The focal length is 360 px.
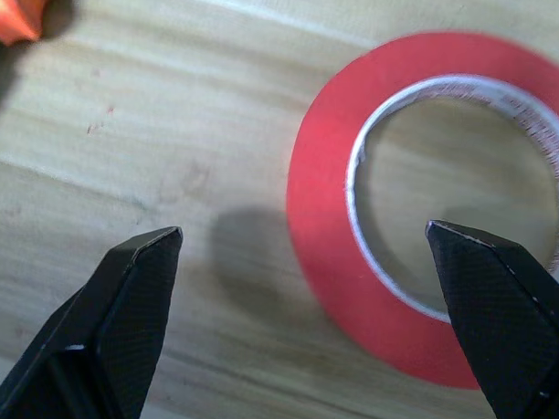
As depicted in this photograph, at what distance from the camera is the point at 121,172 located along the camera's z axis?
122 mm

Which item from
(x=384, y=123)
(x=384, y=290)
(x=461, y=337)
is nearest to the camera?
(x=461, y=337)

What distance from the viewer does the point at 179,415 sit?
0.11 m

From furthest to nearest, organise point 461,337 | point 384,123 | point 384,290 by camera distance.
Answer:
point 384,123 → point 384,290 → point 461,337

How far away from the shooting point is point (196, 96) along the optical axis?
0.13 m

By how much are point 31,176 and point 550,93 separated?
0.18 meters

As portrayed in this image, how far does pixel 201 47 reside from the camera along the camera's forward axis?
0.13 m

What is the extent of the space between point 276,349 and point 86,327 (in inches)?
2.78

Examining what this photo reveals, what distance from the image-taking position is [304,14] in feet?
0.45

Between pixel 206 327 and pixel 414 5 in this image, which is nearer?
pixel 206 327

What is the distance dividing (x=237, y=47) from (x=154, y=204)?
65 millimetres

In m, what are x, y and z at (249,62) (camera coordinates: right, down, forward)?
(-0.011, -0.054, 0.131)

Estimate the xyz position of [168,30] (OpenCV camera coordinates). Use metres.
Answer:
(-0.041, -0.066, 0.131)

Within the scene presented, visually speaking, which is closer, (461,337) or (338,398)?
(461,337)

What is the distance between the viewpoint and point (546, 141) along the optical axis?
127 millimetres

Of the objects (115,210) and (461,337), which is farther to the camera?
(115,210)

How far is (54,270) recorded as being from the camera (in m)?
0.12

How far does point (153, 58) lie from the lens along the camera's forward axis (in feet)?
0.42

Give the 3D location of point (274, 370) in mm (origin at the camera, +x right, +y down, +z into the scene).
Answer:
(-2, 52, 115)

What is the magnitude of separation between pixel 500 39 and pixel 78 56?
150 mm

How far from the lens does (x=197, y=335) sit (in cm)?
11.5

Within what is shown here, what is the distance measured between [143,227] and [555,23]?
0.562ft

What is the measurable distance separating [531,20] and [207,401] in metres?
0.18
